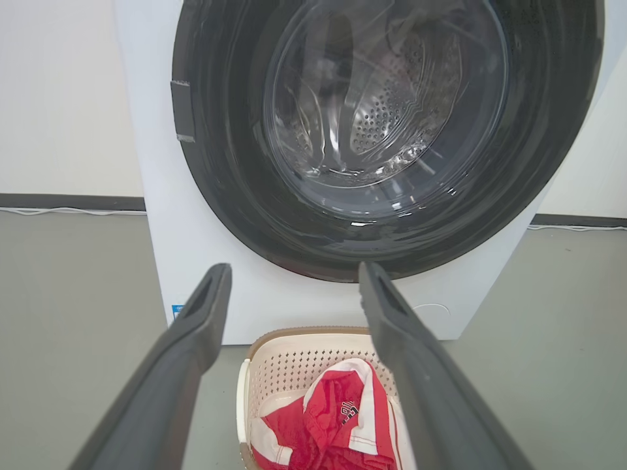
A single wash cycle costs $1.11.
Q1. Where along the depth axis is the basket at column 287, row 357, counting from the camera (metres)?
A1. Approx. 0.531 meters.

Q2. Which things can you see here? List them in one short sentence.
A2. I can see a washing machine, a basket, red and white clothing, a grey floor, a pale wall and two gripper fingers.

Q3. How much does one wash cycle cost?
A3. It costs $1.11.

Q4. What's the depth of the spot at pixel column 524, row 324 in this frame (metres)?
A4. Approx. 0.825 meters.

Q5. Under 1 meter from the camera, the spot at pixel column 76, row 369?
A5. Yes.

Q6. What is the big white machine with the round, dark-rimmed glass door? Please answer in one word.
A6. Washer

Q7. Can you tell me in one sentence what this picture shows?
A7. A gripper is held over a light-coloured basket of red and white clothing in front of a white front-loading washing machine.

